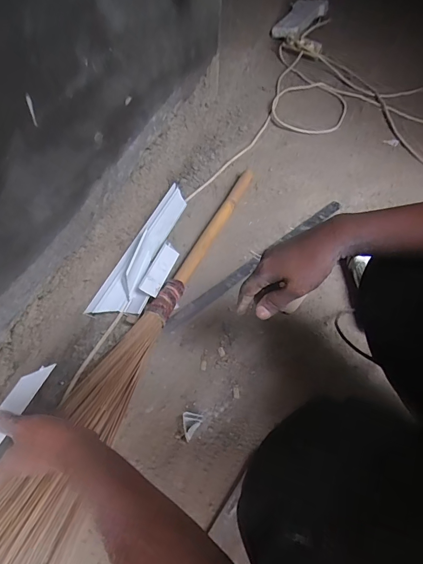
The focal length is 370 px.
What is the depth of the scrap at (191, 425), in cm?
66.7
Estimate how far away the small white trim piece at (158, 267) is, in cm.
81.4
